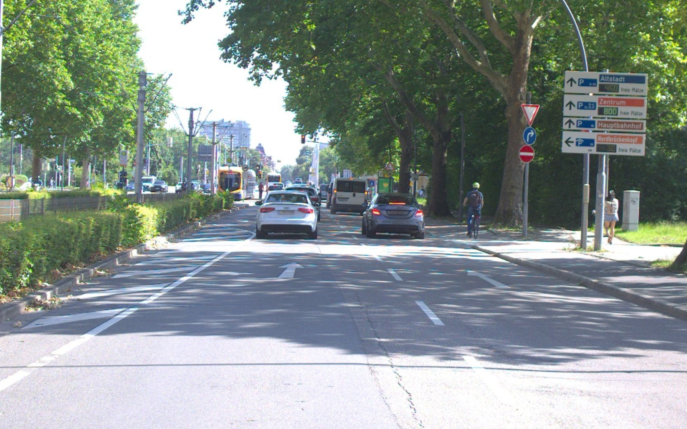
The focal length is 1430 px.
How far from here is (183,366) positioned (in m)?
12.7

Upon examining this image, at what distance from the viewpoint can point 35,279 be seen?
1865 cm

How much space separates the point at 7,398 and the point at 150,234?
2286 cm

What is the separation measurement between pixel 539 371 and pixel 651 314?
820cm

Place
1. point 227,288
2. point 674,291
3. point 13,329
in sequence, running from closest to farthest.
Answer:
1. point 13,329
2. point 227,288
3. point 674,291

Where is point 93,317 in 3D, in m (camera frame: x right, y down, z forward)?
(-3.05, 1.26, 17.44)

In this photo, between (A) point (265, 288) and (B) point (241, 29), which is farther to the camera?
(B) point (241, 29)

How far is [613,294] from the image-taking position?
24.2m

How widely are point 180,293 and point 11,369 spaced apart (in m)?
9.05

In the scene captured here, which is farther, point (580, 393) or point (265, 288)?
point (265, 288)

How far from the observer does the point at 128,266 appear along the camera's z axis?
27.3m

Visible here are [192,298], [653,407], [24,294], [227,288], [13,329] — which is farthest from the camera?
[227,288]

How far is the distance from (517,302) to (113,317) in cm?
712

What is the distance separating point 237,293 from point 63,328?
18.9 feet

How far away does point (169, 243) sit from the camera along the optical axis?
122 feet

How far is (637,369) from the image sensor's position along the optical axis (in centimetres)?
1383

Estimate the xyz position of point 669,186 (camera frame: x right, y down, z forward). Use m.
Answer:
(12.99, -1.11, 57.11)

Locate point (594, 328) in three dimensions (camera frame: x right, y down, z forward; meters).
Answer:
(3.21, 1.44, 18.32)

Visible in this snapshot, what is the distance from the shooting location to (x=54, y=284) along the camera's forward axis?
801 inches

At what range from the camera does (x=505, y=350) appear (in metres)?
15.0

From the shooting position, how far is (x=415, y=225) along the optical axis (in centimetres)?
4351

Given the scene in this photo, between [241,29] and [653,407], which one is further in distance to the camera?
[241,29]

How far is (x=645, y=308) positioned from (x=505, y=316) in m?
3.66
